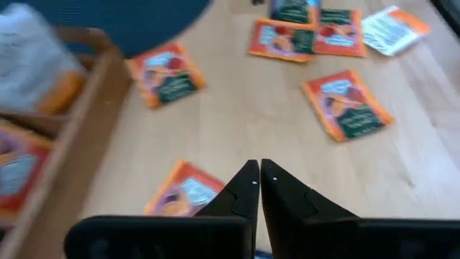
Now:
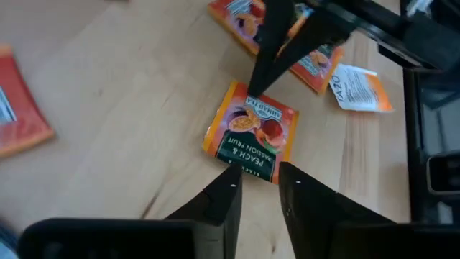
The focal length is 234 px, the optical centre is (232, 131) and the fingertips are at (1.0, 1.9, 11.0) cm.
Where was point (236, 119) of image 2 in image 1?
[331, 106]
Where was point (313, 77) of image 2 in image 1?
[351, 47]
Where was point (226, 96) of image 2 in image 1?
[309, 96]
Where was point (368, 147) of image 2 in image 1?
[430, 70]
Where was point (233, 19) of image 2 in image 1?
[270, 47]
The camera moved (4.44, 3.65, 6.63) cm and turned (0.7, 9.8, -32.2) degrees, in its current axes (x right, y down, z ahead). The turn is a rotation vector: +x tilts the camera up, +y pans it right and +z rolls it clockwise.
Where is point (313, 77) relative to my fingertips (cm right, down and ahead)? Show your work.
Match in image 1: (351, 47)
Lens distortion: small
Without the rotation = (351, 47) rotated by (-0.7, -9.8, 32.2) degrees = (329, 116)
Shift in y = 116 − 77 = 39 px
Pixels from centre = 116 − 131 = -15 px
Depth = (focal length × move down − pixels from centre × move ahead) / shift = (234 × 3.65 − (-15) × 6.63) / 39 = (854.1 − (-99.45)) / 39 = 953.55 / 39 = 24.4 cm
Right of the camera = (x − centre x) × depth / focal length = (313 − 232) × 24.4 / 234 = 8.4 cm
Down from the camera = (y − centre y) × depth / focal length = (77 − 131) × 24.4 / 234 = -5.6 cm
From the fingertips = (right, down, depth) − fingertips = (8.4, -5.6, 24.4) − (1.0, 1.9, 11.0) = (7.4, -7.5, 13.4) cm
If I closed now, would that point be between the fingertips? no
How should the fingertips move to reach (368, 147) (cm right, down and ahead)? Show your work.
Match in image 1: (430, 70)
Lens distortion: small, but the parallax is too slight for a reliable depth
Estimated depth ≈ 23.6 cm
Right of the camera ≈ 13.9 cm
Down from the camera ≈ 1.6 cm
From the fingertips = (right, down, depth) − fingertips = (13.9, 1.6, 23.6) − (1.0, 1.9, 11.0) = (12.9, -0.3, 12.6) cm
If I closed now, would that point be between the fingertips? no
